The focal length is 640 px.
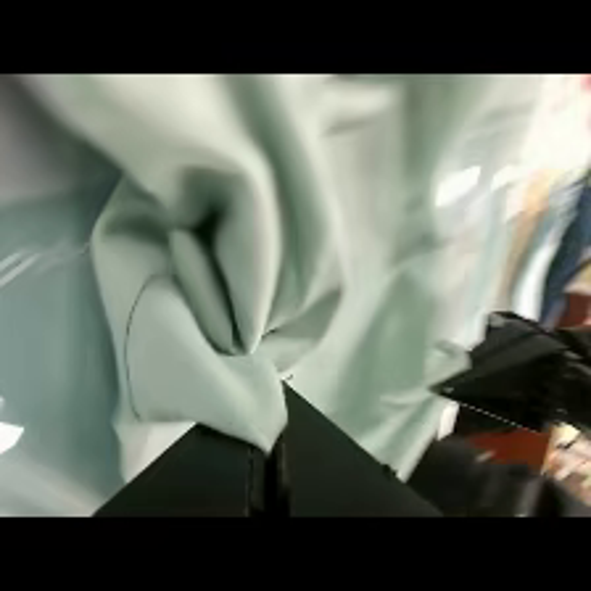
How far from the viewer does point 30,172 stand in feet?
0.591

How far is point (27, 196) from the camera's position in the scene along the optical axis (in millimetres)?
182

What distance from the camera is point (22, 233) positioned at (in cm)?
18.4
